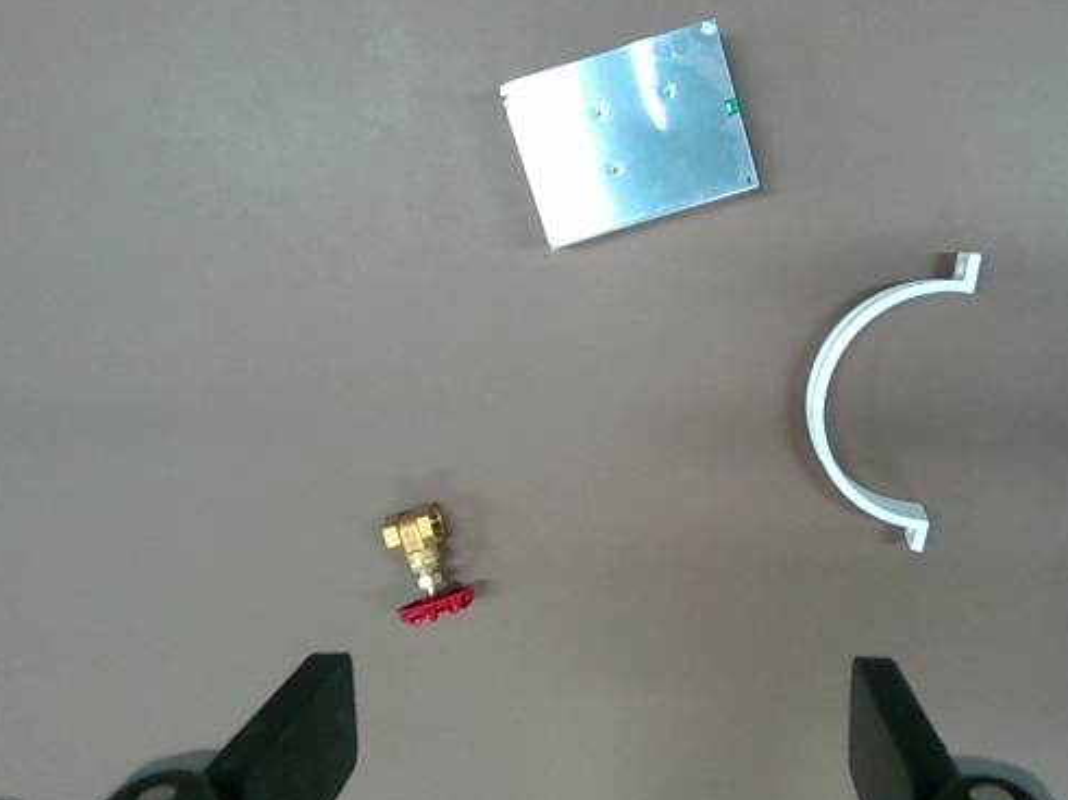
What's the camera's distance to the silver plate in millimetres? 492
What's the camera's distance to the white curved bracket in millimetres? 559
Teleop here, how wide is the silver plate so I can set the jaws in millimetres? 129
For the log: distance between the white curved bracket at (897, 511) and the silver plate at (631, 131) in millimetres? 298
